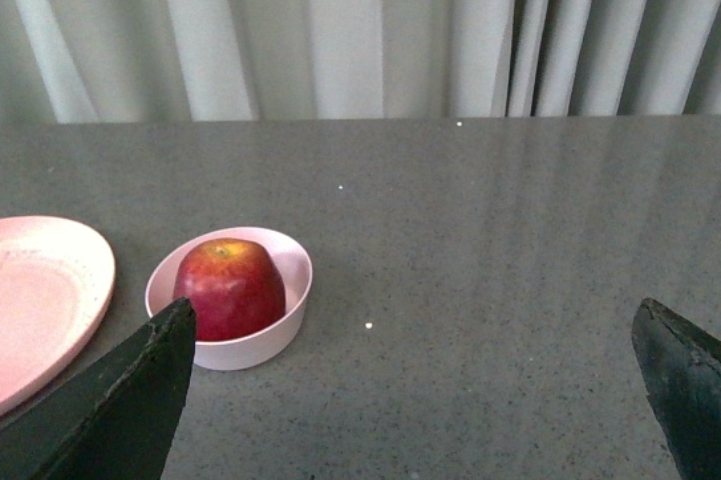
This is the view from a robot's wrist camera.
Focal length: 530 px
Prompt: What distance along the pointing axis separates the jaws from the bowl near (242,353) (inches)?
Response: 7.0 inches

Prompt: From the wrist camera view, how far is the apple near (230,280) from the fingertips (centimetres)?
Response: 27.0 centimetres

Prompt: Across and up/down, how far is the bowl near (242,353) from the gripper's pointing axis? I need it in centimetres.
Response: 9.5 centimetres to the left and 20.0 centimetres down

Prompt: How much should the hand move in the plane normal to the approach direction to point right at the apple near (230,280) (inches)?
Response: 4.0 inches to the left and 6.1 inches down

